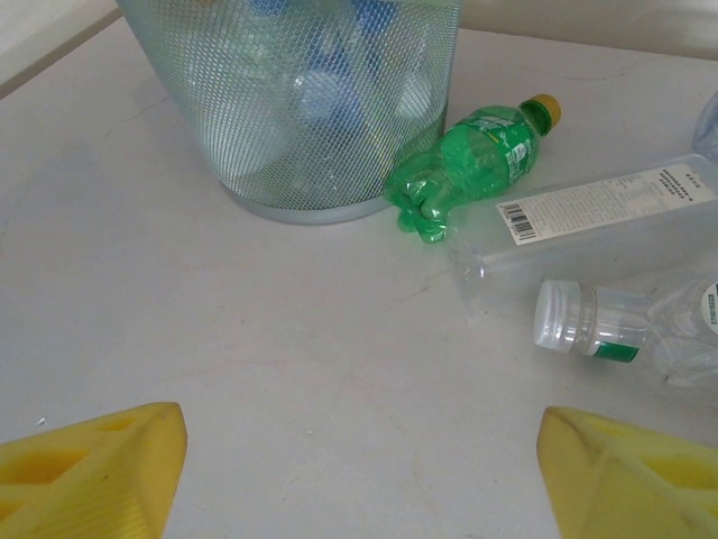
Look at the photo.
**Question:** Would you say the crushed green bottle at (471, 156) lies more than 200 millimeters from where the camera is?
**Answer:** yes

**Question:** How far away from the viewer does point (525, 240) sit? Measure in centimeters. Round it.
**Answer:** Seen from the camera, point (525, 240) lies at a depth of 25 centimeters.

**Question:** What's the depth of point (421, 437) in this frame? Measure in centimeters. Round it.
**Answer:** The camera is separated from point (421, 437) by 25 centimeters.

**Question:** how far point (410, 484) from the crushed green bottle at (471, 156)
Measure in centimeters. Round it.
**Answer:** distance from point (410, 484) to the crushed green bottle at (471, 156) is roughly 21 centimeters

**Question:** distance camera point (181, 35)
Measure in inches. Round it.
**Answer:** In this image, the depth of point (181, 35) is roughly 9 inches.

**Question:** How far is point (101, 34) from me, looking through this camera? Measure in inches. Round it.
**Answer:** The distance from the camera to point (101, 34) is 23 inches.

